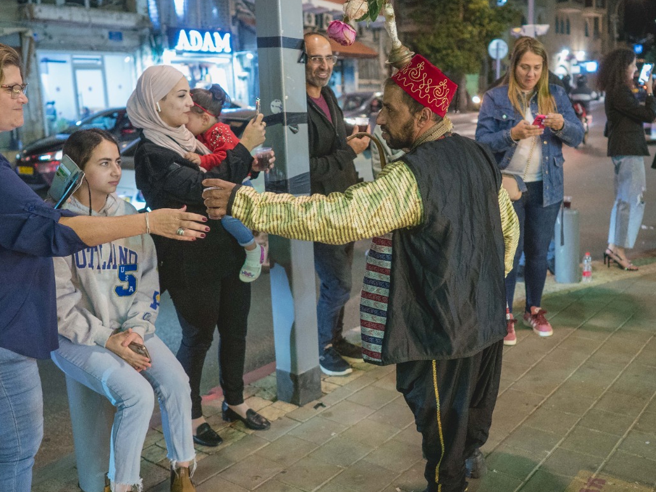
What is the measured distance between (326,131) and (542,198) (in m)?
1.71

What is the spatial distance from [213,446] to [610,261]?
486 centimetres

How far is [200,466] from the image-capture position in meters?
3.59

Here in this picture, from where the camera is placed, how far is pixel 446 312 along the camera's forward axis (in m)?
2.74

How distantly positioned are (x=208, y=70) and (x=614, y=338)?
19.5 metres

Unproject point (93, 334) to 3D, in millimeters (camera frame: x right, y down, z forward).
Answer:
(-996, 376, 2978)

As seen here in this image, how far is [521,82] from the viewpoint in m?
4.80

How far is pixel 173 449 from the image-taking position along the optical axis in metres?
3.14

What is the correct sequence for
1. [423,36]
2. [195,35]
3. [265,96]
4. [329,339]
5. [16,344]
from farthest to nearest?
[423,36]
[195,35]
[329,339]
[265,96]
[16,344]

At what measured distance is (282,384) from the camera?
4.27m

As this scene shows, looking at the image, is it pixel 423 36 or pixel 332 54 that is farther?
pixel 423 36

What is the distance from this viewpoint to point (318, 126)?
14.2 feet

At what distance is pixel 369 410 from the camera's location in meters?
4.13

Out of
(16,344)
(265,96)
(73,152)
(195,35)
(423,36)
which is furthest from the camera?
(423,36)

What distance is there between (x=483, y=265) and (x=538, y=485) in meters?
1.22

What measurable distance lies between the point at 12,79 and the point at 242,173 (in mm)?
1218

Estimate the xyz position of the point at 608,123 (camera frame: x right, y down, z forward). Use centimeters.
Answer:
(286, -125, 692)

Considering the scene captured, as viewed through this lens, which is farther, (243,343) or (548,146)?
(548,146)

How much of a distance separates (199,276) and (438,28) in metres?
32.2

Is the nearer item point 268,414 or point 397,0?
point 268,414

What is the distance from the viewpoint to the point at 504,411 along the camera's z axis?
4.04m

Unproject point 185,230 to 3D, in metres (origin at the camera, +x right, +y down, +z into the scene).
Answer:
(-0.55, -0.06, 2.69)

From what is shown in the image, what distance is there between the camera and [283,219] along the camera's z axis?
106 inches
